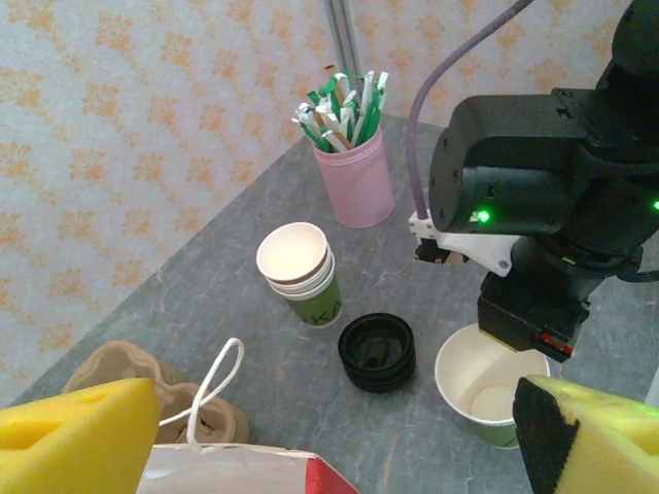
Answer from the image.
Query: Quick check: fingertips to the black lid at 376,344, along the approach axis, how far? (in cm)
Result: For the fingertips to be even with the black lid at 376,344, the arm must advance 33.1cm.
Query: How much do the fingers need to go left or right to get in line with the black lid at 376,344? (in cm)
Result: Measured sideways from the fingers, the position of the black lid at 376,344 is 5.8cm to the right.
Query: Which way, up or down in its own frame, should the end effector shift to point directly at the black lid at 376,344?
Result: In the tool frame, the vertical direction toward the black lid at 376,344 is down.
